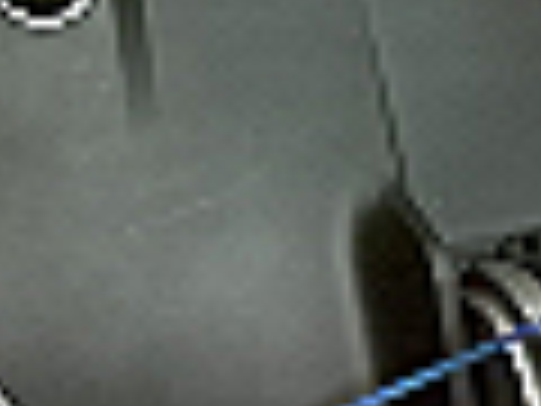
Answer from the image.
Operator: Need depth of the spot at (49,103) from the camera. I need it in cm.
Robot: Looks like 42.4 cm.
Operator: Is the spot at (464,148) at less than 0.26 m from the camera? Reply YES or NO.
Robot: NO.
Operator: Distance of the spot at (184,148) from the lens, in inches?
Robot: About 17.0 in from the camera.
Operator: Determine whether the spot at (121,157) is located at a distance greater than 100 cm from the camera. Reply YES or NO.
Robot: NO.
